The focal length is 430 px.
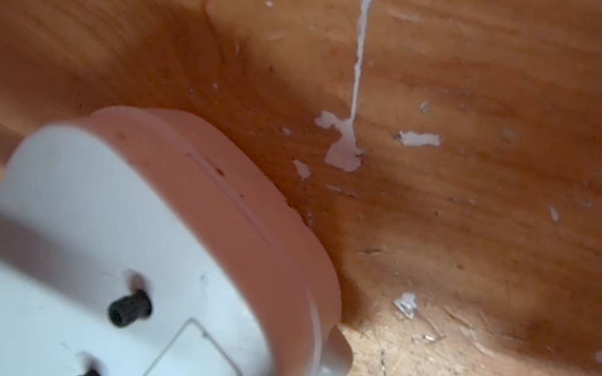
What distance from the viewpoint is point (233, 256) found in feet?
0.319

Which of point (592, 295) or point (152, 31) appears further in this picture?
point (152, 31)

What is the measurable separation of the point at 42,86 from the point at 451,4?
140mm

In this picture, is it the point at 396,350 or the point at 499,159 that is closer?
the point at 499,159

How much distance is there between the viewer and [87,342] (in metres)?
0.114

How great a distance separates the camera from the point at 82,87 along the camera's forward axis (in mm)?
156

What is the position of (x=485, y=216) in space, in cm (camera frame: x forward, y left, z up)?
(10.4, -4.8, -0.7)

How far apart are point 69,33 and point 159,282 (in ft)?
0.313

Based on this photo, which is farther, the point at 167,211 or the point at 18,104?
the point at 18,104

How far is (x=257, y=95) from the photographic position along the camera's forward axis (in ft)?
0.416

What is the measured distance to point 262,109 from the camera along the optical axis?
0.416 feet

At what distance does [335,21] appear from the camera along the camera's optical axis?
0.371ft

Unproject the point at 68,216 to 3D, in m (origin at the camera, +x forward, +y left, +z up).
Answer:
(0.111, 0.055, -0.007)

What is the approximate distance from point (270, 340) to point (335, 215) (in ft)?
0.135

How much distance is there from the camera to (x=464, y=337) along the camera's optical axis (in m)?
0.112

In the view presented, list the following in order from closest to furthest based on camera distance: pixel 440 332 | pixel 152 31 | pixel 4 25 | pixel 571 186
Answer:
pixel 571 186 < pixel 440 332 < pixel 152 31 < pixel 4 25

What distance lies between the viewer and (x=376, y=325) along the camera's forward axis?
12.3cm

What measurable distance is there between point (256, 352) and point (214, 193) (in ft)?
0.119

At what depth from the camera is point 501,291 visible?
105 mm

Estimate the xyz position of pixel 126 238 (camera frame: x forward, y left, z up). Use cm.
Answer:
(10.4, 3.9, -1.1)

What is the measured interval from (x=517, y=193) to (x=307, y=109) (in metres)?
0.059

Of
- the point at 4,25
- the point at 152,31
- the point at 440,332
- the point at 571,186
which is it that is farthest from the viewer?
the point at 4,25
